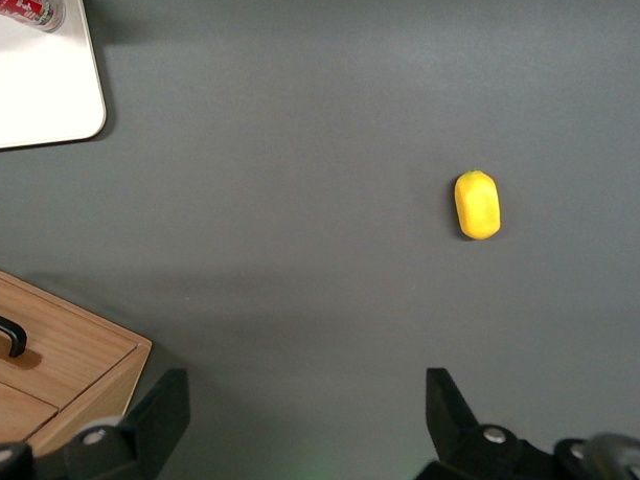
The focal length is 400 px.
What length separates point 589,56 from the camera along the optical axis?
0.451m

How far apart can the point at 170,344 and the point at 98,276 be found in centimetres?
13.6

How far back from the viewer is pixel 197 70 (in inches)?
19.25

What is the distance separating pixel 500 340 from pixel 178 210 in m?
0.460

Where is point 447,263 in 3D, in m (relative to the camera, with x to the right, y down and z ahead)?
(0.164, 0.030, 0.516)

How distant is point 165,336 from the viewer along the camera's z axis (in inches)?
22.44

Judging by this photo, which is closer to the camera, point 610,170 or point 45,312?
point 610,170

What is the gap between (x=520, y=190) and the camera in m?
0.489

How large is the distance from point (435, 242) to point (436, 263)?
0.028 m

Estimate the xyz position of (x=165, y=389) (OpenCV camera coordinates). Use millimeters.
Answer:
(-47, 46, 124)

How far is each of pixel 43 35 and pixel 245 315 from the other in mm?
429

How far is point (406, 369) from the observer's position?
0.553 metres

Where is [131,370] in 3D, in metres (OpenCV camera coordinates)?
(-0.243, 0.168, 0.522)

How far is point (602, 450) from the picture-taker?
86 mm

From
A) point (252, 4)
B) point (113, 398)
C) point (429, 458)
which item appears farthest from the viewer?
point (429, 458)

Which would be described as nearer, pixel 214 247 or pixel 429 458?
pixel 214 247

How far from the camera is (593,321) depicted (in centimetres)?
51.8

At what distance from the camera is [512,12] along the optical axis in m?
0.447

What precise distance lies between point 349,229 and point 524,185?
0.222 m

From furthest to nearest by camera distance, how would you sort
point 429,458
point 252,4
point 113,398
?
point 429,458 > point 113,398 > point 252,4

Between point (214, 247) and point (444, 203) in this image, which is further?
point (214, 247)

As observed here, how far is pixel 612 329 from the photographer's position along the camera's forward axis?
0.519 metres

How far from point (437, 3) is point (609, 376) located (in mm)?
530
